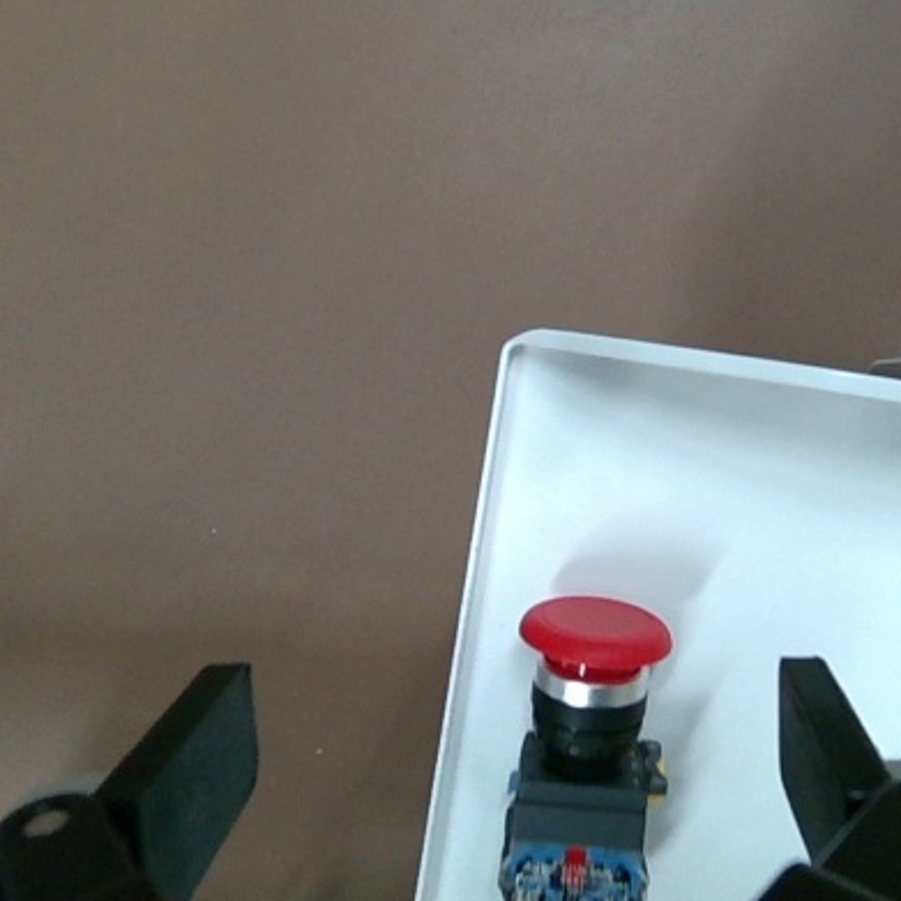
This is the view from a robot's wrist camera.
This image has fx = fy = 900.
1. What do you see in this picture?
A red mushroom-head push button with a dark body lies in a white tray on a brown surface, with two dark gripper fingers at the lower edges of the view.
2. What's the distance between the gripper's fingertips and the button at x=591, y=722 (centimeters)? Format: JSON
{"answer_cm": 6.3}
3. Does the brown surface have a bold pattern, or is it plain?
It is plain brown, with just a few tiny pale specks.
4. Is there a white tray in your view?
Yes, part of a white tray is in view.
